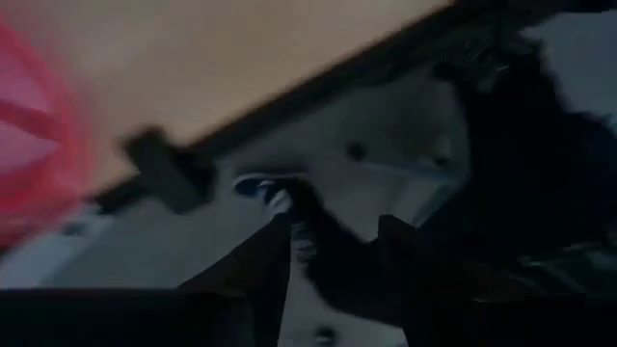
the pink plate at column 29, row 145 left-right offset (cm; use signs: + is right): -17.8
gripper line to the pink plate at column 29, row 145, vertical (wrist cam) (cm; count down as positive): -1.0
